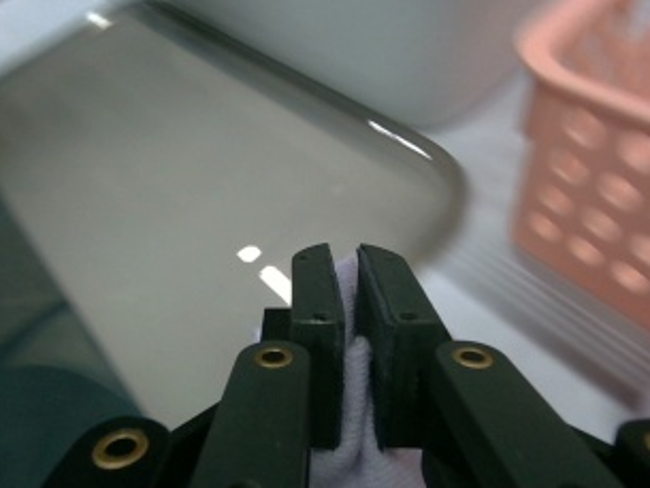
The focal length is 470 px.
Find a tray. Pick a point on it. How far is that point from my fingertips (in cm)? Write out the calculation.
Where the fingertips would meet: at (340, 280), depth: about 11.2 cm
Tray: at (173, 167), depth: about 24.2 cm
Forward = object depth - fingertip depth = 24.2 - 11.2 = 13.0 cm
Right of the fingertips: about -7.6 cm
Down from the fingertips: about -5.2 cm
Total distance = sqrt(forward^2 + right^2 + down^2) = sqrt(13.0^2 + (-7.6)^2 + (-5.2)^2) = 15.9 cm
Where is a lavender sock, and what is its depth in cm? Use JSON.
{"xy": [350, 423], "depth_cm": 8.4}
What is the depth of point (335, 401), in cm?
8.0
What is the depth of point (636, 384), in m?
0.15
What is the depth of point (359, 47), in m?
0.21
